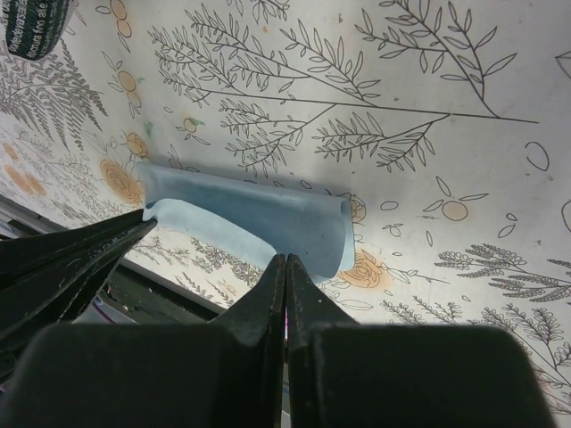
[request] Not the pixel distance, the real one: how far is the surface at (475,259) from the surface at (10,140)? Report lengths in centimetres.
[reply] My estimate is 39.5 cm.
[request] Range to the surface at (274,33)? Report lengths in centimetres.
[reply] Somewhere near 12.6 cm.
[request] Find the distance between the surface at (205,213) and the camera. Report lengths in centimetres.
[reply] 19.9 cm, roughly.
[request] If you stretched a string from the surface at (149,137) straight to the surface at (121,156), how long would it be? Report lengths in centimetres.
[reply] Approximately 4.4 cm.
